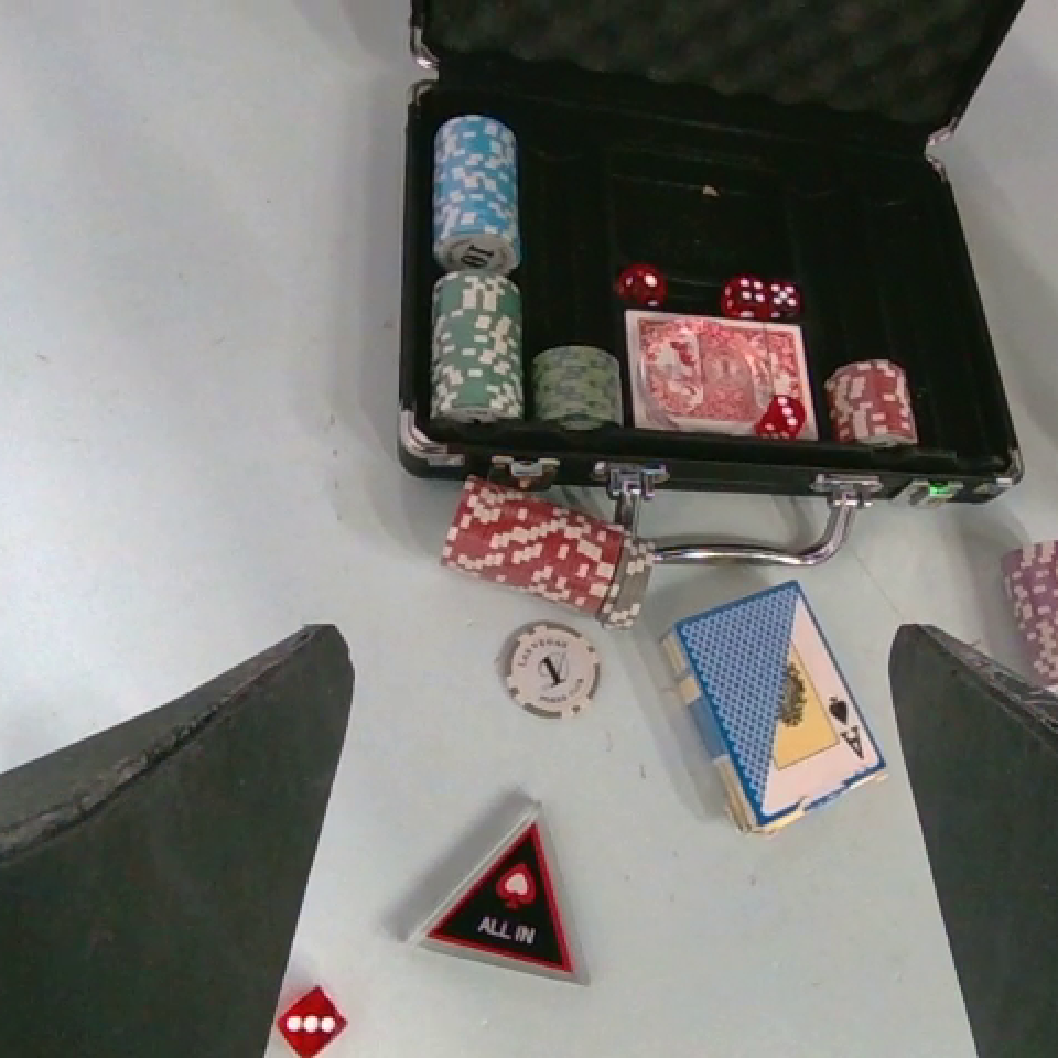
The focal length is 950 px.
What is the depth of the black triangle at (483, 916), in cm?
34.5
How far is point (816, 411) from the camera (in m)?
0.461
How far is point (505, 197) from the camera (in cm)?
43.4
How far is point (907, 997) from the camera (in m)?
0.386
